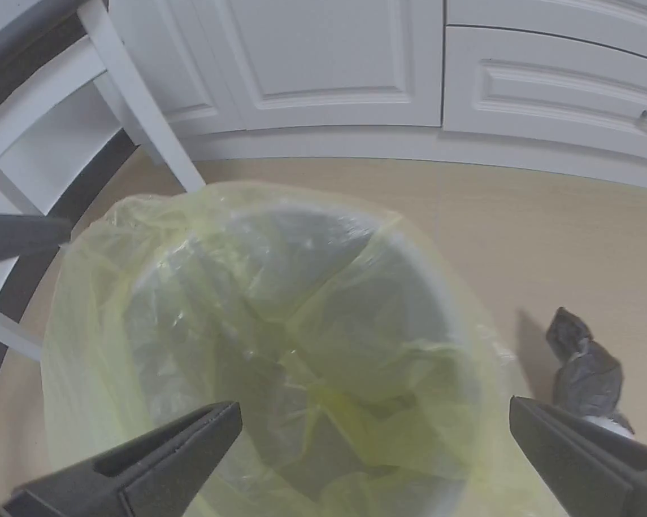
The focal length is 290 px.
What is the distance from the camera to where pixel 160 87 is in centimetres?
55.6

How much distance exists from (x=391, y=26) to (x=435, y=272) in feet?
1.33

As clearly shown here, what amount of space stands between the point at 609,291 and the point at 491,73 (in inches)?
14.89

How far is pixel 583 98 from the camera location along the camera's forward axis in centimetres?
31.3

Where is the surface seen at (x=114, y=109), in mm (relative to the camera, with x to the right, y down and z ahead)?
(-553, -379, 637)

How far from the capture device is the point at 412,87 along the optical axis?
0.42 metres

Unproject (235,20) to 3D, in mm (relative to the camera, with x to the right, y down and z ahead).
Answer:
(-158, -390, 402)

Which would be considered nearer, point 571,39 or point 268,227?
point 268,227

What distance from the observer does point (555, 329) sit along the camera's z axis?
24.9cm

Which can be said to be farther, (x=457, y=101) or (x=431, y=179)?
(x=431, y=179)

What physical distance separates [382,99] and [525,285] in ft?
1.25

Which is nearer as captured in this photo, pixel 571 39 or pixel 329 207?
pixel 329 207

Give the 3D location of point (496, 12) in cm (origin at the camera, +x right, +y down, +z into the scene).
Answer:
(21.8, -33.5, 27.6)

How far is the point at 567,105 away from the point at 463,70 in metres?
0.18

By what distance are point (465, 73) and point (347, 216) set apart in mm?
375

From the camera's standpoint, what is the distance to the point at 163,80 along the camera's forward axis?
53.8 cm

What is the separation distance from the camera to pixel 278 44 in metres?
0.43

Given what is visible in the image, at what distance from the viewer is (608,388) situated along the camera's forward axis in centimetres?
17.0

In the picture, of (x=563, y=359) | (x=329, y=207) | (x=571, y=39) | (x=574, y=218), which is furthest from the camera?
(x=574, y=218)

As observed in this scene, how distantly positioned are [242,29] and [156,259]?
0.44 meters

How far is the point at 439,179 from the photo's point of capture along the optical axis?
0.51 m

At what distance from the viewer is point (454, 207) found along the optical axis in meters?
0.47

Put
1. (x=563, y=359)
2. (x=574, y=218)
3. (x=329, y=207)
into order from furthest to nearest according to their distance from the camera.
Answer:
(x=574, y=218)
(x=563, y=359)
(x=329, y=207)
